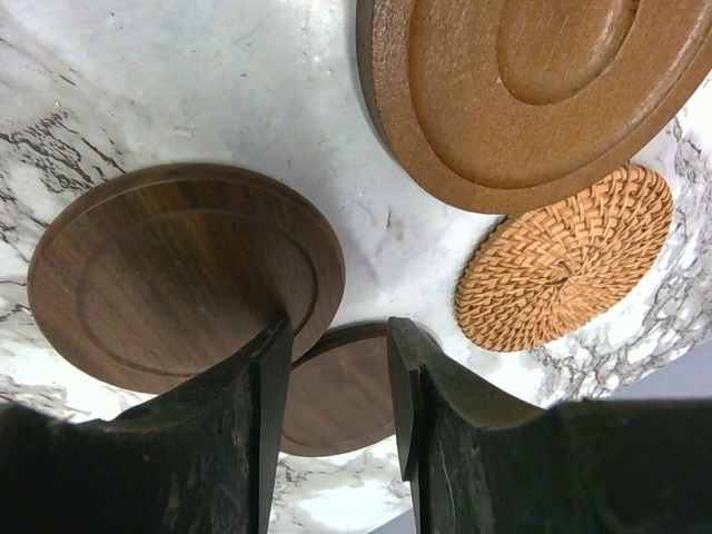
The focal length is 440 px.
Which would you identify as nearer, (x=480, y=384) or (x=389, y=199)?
(x=480, y=384)

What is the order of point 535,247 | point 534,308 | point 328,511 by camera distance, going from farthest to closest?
point 328,511 → point 534,308 → point 535,247

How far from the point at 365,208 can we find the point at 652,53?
92 millimetres

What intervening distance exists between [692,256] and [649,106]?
125 millimetres

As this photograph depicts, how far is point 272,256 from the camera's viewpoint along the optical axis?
0.428ft

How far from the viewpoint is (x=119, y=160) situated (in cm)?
10.6

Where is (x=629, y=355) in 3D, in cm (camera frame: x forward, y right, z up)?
(27.1, 17.0, -5.4)

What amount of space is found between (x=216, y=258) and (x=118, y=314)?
34mm

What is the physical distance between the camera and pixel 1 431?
1.29 inches

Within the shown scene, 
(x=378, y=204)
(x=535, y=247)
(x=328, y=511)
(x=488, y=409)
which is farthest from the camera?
(x=328, y=511)

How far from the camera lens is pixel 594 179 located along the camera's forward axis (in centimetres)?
14.4

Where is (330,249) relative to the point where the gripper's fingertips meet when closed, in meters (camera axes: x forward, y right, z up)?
(-0.013, -0.002, 0.024)

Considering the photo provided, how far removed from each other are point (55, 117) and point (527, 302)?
0.174 metres

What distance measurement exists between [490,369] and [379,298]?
9.7cm

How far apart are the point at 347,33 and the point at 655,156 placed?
129mm

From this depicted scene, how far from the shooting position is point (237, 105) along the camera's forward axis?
0.106 m

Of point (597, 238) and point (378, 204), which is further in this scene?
point (597, 238)

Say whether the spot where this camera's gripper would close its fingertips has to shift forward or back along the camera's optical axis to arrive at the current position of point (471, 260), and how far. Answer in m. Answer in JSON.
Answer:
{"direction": "forward", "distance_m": 0.019}

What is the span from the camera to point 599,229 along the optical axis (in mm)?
170

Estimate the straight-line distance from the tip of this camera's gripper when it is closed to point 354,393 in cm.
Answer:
5.8

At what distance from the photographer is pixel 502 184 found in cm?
13.5

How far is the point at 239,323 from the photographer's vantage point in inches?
5.67

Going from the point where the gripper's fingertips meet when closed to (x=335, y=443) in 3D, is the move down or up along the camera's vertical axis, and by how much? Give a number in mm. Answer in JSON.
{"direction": "down", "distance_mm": 69}

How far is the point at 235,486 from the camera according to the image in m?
0.077

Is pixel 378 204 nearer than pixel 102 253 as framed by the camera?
No

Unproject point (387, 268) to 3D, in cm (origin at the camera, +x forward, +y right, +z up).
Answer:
(15.7, 1.1, 0.0)

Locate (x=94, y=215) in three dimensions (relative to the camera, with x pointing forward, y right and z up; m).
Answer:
(0.106, -0.064, 0.013)
